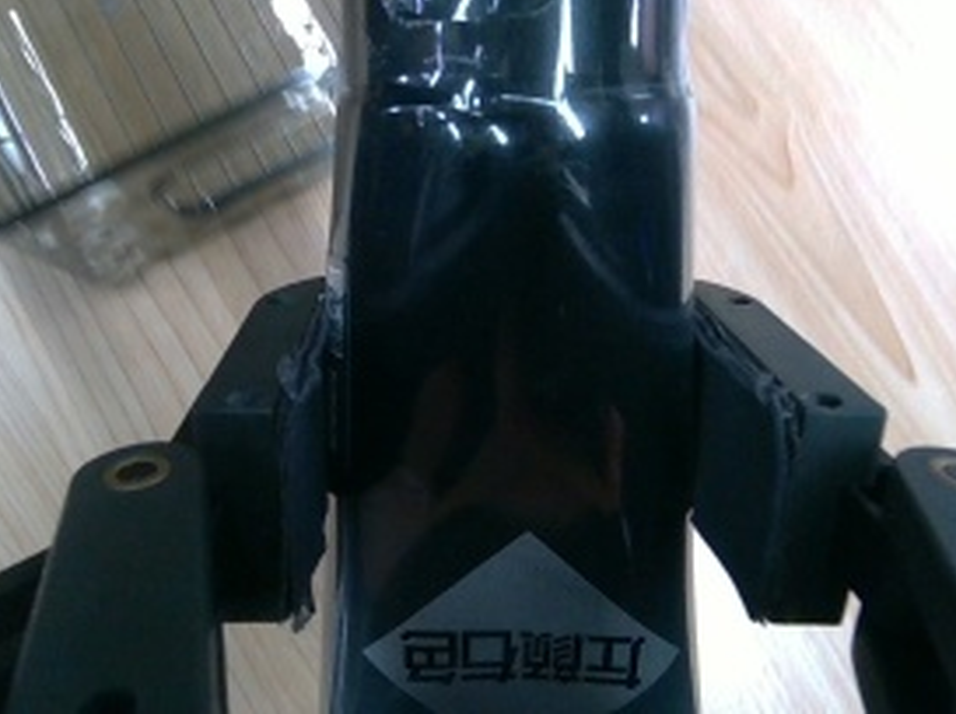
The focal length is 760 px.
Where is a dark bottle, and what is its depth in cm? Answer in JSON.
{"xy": [513, 250], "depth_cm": 8.0}
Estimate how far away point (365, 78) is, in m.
0.084
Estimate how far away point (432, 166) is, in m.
0.080
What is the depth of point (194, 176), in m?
0.225
